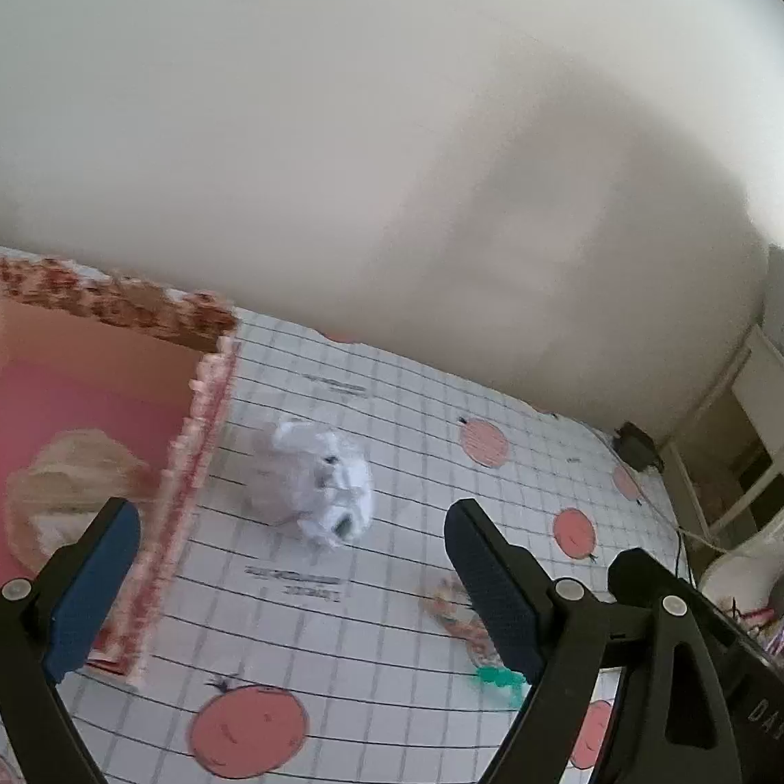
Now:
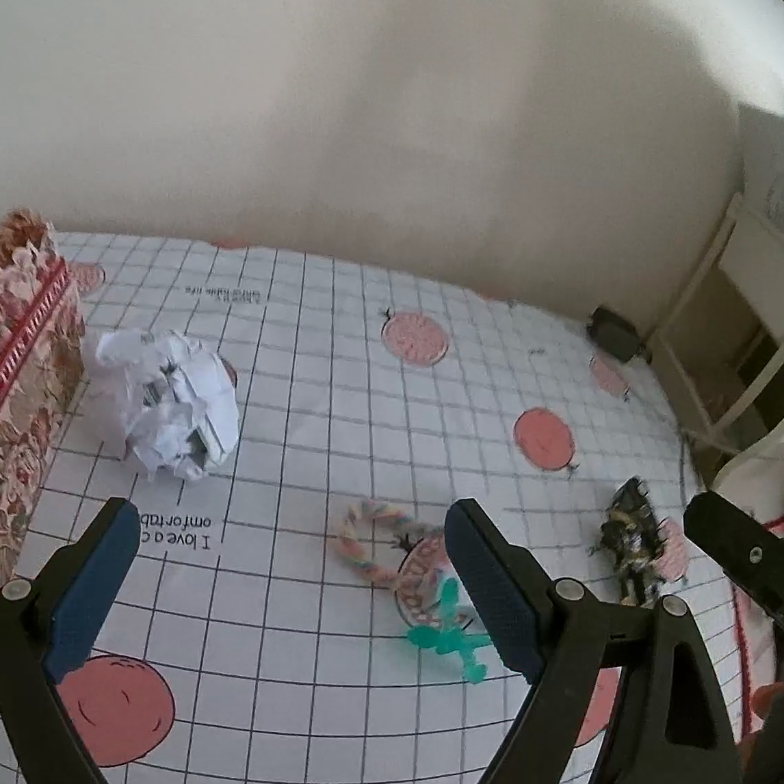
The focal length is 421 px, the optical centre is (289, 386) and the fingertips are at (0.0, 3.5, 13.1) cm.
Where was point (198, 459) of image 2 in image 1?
[339, 532]
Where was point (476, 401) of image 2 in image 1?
[527, 500]
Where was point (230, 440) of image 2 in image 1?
[367, 519]
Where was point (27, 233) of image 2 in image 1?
[211, 315]
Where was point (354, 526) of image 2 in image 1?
[446, 591]
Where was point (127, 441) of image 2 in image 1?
[295, 514]
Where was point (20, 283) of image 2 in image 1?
[223, 368]
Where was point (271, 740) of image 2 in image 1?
[378, 750]
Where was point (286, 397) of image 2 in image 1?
[392, 485]
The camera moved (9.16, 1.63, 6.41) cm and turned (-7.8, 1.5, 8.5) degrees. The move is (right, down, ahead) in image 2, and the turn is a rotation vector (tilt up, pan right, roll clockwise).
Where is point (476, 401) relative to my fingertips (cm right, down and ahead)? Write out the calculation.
In image 1: (527, 500)
Lens distortion: too large to triangulate
Depth ≈ 32.4 cm
Right of the camera ≈ 15.5 cm
Down from the camera ≈ 1.3 cm
Offset = (right, down, depth) - fingertips = (15.5, 1.3, 32.4) - (0.0, 3.5, 13.1) = (15.5, -2.2, 19.3) cm
Between the fingers? no
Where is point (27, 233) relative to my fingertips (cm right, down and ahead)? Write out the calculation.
In image 1: (211, 315)
Lens distortion: too large to triangulate
Depth ≈ 21.4 cm
Right of the camera ≈ -16.4 cm
Down from the camera ≈ -9.6 cm
Offset = (right, down, depth) - fingertips = (-16.4, -9.6, 21.4) - (0.0, 3.5, 13.1) = (-16.4, -13.1, 8.3) cm
Between the fingers? no
